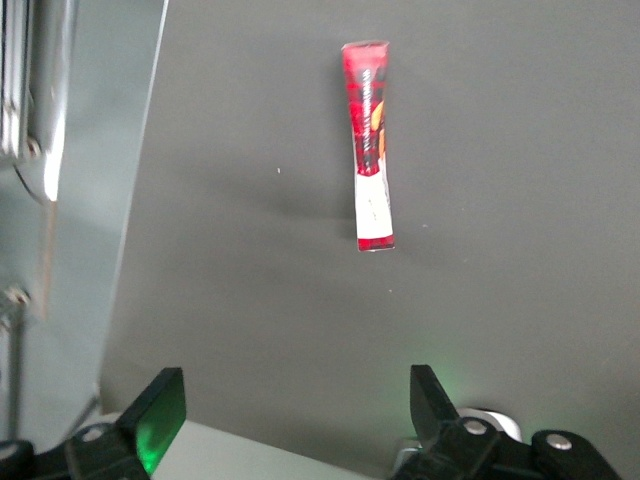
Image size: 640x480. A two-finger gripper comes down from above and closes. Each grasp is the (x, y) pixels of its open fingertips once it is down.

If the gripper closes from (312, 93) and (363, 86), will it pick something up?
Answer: No

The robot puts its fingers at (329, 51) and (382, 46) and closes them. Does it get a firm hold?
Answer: No

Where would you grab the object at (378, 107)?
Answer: [[344, 156], [388, 151]]

